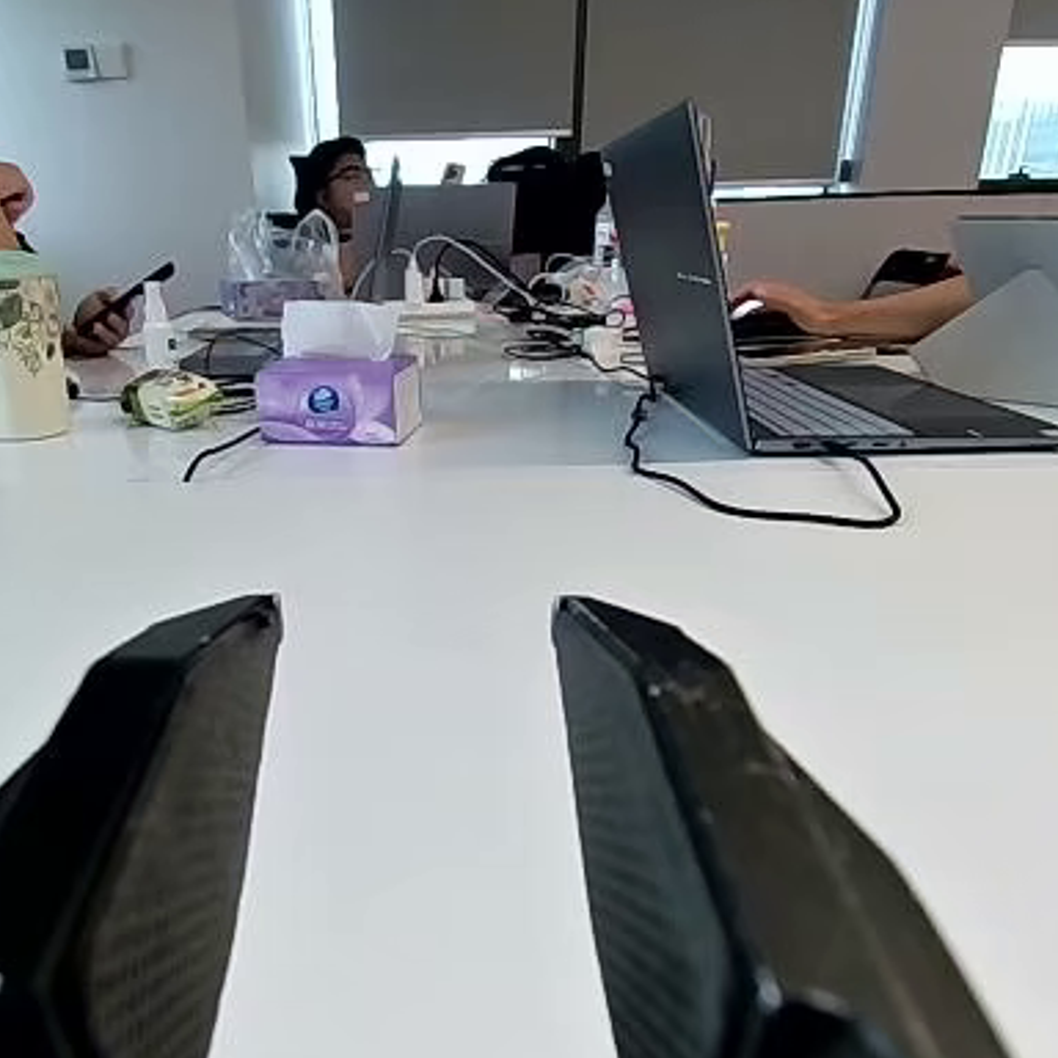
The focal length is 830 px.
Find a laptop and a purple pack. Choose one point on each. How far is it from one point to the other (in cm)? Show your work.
Laptop: at (775, 411), depth ≈ 70.7 cm
Purple pack: at (315, 400), depth ≈ 67.0 cm
Difference in the image plane ≈ 38.5 cm
Depth difference = 70.7 - 67.0 = 3.7 cm
Distance = √(difference in the image plane² + depth difference²) = √(38.5² + 3.7²) = 38.7 cm
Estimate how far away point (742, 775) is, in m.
0.06
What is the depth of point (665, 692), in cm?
7.0
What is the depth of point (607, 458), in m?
0.63
